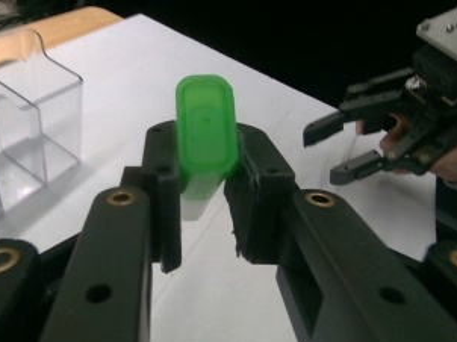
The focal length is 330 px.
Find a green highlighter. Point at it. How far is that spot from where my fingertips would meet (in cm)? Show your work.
Where the fingertips would meet: at (194, 167), depth: about 10.8 cm
Green highlighter: at (205, 112), depth: about 9.3 cm
Forward = object depth - fingertip depth = 9.3 - 10.8 = -1.5 cm
Right of the fingertips: about 0.2 cm
Down from the fingertips: about -1.5 cm
Straight-line distance = sqrt(forward^2 + right^2 + down^2) = sqrt((-1.5)^2 + 0.2^2 + (-1.5)^2) = 2.1 cm
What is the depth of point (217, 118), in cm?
9.3
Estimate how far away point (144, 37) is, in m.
0.51
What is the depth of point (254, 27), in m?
1.09
